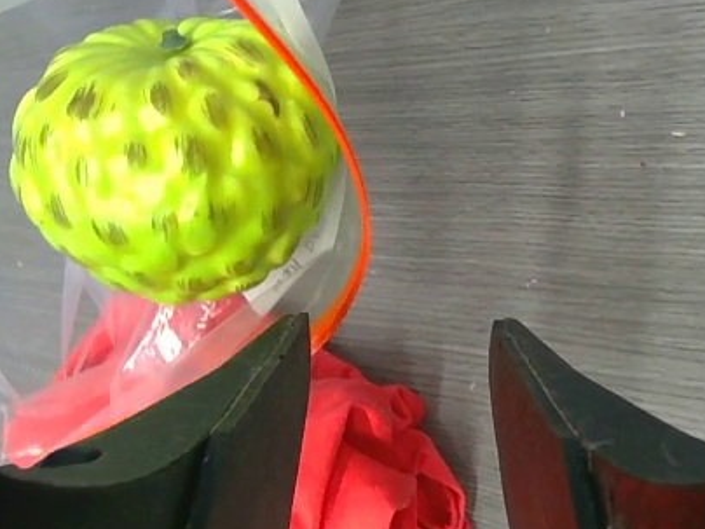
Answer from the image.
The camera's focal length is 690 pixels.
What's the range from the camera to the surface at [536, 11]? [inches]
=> 10.4 in
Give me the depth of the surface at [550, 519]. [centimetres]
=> 8.9 cm
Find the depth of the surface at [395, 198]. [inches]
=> 11.7 in
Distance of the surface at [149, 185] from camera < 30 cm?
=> yep
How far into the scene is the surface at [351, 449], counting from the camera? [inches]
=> 9.5 in
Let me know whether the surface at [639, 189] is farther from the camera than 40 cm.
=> nope
